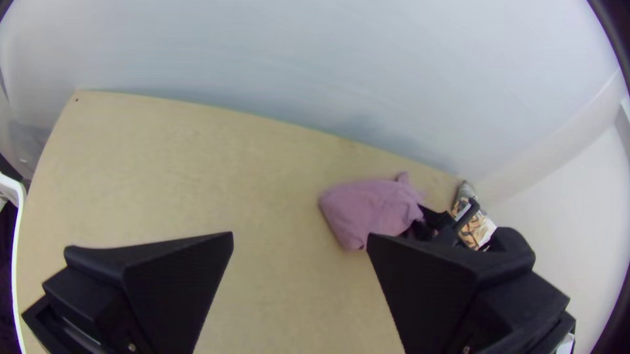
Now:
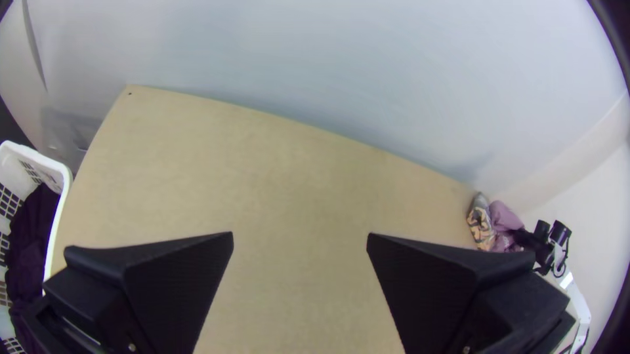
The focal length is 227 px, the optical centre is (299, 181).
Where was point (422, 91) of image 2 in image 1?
[396, 72]
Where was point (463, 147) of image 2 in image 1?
[445, 133]
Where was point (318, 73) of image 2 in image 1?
[272, 57]
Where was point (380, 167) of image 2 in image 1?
[351, 160]
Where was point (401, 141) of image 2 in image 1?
[374, 130]
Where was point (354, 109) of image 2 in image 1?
[318, 96]
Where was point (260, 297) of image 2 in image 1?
[217, 318]
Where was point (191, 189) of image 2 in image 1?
[136, 200]
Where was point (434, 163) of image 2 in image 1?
[413, 152]
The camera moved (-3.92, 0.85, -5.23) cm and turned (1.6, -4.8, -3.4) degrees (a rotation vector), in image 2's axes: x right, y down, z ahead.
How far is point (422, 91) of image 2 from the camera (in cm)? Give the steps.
Same point in image 1: (396, 72)
Lens distortion: too large to triangulate
Depth ≈ 39.7 cm
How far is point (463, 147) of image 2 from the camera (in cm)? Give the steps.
Same point in image 1: (445, 133)
Lens distortion: too large to triangulate
Depth ≈ 53.9 cm
